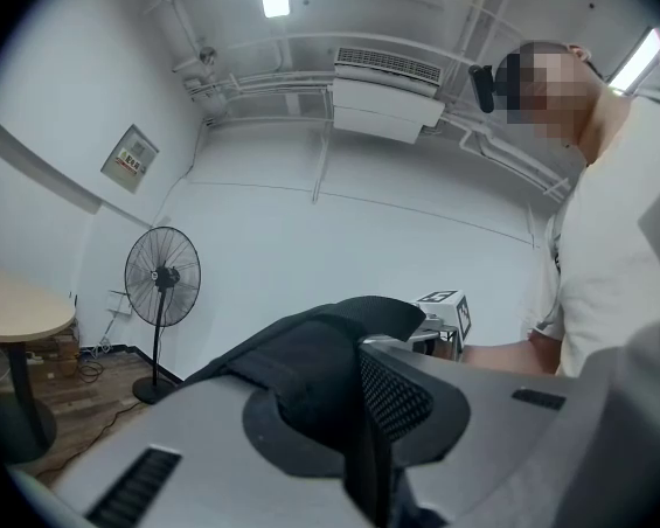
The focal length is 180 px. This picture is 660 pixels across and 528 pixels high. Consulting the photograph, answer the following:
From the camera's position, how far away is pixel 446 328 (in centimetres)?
19.1

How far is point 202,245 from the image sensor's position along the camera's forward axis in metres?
1.54

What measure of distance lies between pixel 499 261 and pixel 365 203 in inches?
59.11

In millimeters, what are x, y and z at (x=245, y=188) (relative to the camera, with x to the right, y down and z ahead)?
(-873, -760, 1636)

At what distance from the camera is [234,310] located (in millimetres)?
1412

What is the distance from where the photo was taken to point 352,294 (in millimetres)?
1375

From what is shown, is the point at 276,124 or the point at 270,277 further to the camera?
the point at 276,124

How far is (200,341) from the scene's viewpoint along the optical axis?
1374 mm

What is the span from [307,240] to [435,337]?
4.509ft

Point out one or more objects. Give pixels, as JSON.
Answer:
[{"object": "standing fan", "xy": [162, 275]}]

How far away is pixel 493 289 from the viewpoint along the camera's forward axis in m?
1.28

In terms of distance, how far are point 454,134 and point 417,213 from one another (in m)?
1.28

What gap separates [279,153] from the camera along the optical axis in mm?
1699

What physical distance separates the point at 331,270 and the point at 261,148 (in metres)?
1.61

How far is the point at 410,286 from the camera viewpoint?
1354 millimetres

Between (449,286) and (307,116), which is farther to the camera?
(307,116)

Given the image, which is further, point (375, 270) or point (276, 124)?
point (276, 124)

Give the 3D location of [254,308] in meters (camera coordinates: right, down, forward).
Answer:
(-0.633, 0.377, 1.405)
